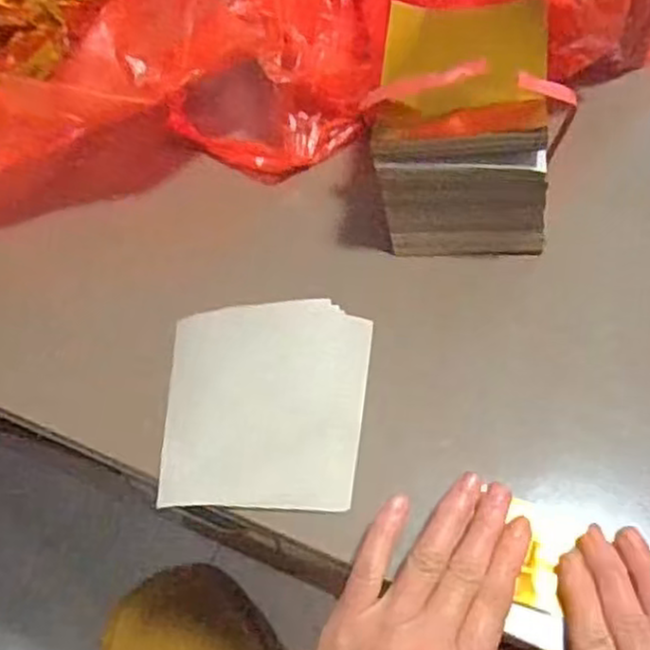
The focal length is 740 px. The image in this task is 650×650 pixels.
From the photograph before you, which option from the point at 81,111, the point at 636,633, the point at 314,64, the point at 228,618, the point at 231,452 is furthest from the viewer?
the point at 228,618

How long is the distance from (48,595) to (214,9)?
3.251 feet

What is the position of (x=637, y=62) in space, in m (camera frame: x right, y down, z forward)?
(0.223, -0.187, 0.503)

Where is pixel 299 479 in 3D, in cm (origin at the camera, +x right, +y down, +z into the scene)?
(-1.1, 7.8, 37.4)

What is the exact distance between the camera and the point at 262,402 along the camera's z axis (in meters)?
0.396

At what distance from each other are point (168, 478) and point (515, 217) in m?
0.234

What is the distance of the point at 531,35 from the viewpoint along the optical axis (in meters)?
0.386

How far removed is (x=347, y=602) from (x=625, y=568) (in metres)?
0.129

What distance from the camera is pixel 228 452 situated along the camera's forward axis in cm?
38.3

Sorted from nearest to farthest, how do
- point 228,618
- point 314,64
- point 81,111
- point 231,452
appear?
point 231,452 < point 81,111 < point 314,64 < point 228,618

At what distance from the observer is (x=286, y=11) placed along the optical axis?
48.8 centimetres

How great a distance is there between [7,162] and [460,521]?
0.376m

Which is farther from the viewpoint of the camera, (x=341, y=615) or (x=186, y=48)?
(x=186, y=48)

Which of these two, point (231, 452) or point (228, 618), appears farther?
point (228, 618)

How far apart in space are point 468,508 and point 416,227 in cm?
16.8

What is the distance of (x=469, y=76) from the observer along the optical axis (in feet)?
1.263

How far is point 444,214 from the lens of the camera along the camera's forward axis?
41.7 centimetres

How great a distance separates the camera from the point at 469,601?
0.321 meters

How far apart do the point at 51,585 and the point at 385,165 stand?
1014 millimetres

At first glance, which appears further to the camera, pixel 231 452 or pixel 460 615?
pixel 231 452

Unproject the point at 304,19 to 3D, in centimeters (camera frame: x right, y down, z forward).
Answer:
(-1.2, -20.1, 49.0)

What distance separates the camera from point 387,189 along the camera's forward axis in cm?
40.5

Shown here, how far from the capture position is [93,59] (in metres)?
0.464
